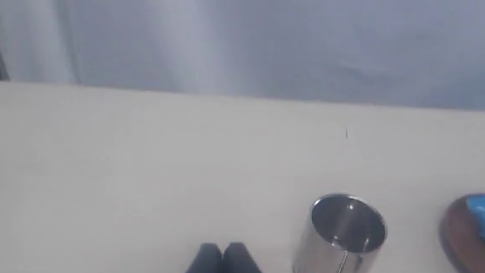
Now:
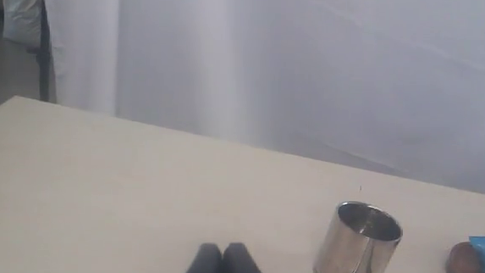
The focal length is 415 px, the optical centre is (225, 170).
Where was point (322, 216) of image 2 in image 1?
[302, 185]
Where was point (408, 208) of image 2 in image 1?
[401, 153]
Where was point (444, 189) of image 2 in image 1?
[443, 116]
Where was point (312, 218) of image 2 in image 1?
[292, 190]
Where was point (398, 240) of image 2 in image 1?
[381, 244]
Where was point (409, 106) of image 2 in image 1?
[405, 10]
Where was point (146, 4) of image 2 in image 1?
out of view
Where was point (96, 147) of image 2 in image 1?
[37, 136]
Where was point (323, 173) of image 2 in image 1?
[305, 120]
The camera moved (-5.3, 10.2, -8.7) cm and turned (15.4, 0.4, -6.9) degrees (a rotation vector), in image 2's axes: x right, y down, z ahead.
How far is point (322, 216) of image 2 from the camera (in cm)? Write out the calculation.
Same point in image 1: (302, 185)
Lens distortion: small
Corrected for the turn = (302, 185) rotated by (-15.4, -0.4, 6.9) degrees = (293, 310)
Shift in y = 310 - 216 = 94 px
Pixels from centre = 310 - 170 = 140 px
Depth = (focal length * move down - pixels from centre * move ahead) / shift = (415 * 10.2 - 140 * (-8.7)) / 94 = (4233 - (-1218)) / 94 = 5451 / 94 = 58.0 cm
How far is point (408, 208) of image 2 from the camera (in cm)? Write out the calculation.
Same point in image 1: (401, 153)
Lens distortion: small
Corrected for the turn = (401, 153) rotated by (-15.4, -0.4, 6.9) degrees = (397, 288)
Shift in y = 288 - 208 = 80 px
Pixels from centre = 288 - 170 = 118 px
Depth = (focal length * move down - pixels from centre * move ahead) / shift = (415 * 10.2 - 118 * (-8.7)) / 80 = (4233 - (-1026.6)) / 80 = 5259.6 / 80 = 65.7 cm
